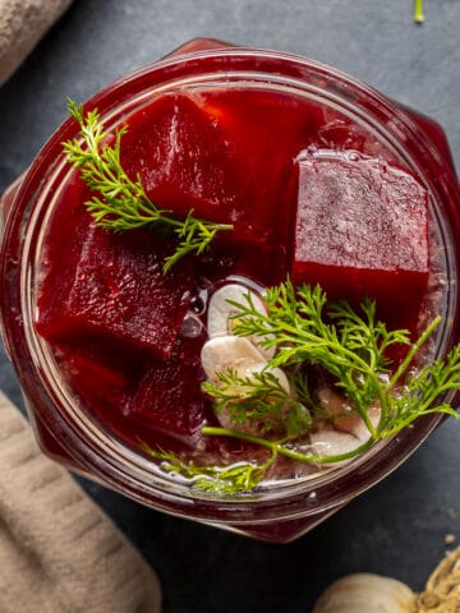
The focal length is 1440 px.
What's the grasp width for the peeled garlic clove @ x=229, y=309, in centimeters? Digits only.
1.2
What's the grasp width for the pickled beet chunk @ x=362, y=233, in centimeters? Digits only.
2.9
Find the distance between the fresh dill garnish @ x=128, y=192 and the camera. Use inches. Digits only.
10.4
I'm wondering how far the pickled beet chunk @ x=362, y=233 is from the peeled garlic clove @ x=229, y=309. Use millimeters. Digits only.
30
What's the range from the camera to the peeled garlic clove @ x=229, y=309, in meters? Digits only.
0.276
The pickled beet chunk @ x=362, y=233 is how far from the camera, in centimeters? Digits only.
26.5
